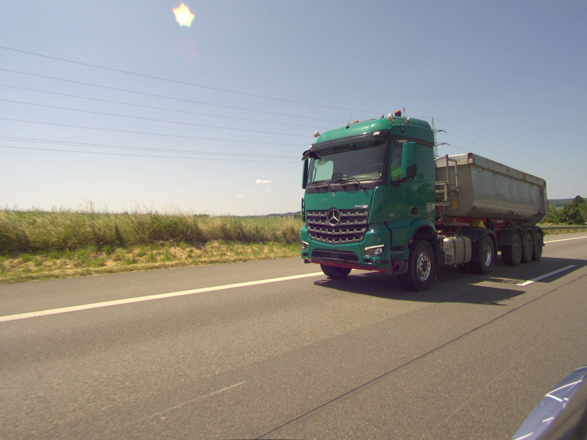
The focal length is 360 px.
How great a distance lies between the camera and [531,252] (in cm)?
1326

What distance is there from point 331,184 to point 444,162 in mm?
4095

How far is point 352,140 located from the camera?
807cm

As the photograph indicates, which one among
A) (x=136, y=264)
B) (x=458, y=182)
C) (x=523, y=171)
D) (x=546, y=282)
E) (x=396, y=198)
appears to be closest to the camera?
(x=396, y=198)

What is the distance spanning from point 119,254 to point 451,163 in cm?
1072

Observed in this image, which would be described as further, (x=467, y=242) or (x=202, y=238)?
(x=202, y=238)

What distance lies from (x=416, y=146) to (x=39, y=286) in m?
8.26

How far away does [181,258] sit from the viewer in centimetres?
1302

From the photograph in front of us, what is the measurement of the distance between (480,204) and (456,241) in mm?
1864

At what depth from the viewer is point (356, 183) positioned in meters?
7.63

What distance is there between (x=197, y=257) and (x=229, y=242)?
2349 mm

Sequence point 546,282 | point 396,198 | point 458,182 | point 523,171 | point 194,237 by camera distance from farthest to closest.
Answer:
point 194,237, point 523,171, point 458,182, point 546,282, point 396,198

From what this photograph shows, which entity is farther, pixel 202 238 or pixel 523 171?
pixel 202 238

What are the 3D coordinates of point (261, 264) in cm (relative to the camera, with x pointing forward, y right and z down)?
(1173, -107, 138)

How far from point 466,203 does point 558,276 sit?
2.91 meters

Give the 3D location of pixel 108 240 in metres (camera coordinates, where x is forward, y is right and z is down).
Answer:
(12.37, -6.52, 0.69)

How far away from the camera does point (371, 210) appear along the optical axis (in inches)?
293

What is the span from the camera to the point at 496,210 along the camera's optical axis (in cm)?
1140

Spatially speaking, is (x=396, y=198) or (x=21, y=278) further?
(x=21, y=278)

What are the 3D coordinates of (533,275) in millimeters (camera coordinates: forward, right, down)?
(10087, 6259, 1410)

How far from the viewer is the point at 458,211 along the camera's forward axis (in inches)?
417

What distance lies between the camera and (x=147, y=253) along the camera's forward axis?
501 inches

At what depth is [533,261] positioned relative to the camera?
13.4m
